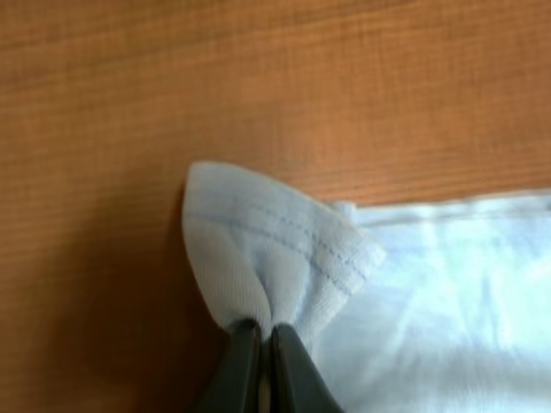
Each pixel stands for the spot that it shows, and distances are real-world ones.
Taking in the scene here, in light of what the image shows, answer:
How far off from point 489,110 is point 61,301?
0.550 feet

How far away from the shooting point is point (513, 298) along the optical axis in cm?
13.2

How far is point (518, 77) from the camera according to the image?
0.150 metres

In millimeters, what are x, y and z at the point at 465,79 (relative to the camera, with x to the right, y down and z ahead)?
(74, -50, 147)

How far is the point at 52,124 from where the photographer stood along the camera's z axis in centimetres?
12.5

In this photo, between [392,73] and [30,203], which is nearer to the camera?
[30,203]

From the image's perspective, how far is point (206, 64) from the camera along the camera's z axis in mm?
135

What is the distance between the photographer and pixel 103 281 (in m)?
0.118

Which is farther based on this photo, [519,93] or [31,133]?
[519,93]

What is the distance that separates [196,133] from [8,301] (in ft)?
0.263

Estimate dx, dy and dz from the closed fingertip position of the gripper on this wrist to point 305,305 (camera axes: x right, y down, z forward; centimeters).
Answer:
(1.3, -0.1, 2.8)

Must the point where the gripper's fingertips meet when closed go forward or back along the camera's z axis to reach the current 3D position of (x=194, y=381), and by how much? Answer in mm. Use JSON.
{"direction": "forward", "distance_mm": 21}

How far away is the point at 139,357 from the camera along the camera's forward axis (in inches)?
4.53

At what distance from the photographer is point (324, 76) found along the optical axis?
14.0 centimetres

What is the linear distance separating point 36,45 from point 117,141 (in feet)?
0.152

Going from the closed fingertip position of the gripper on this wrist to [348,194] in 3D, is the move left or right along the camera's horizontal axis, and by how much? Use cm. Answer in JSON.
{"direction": "right", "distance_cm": 2.9}

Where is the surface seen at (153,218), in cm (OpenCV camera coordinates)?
(-4.1, 0.4, 12.3)

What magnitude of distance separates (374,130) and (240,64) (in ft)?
0.180

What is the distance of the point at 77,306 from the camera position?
0.379 feet

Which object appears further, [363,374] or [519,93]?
[519,93]

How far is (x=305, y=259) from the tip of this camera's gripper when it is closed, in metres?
0.036

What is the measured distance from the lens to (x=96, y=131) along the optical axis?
12.6 centimetres

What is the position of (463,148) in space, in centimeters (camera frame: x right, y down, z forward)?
(7.1, -2.2, 14.1)

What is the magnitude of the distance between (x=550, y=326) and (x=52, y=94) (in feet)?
0.629

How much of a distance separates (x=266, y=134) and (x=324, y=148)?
0.021 m
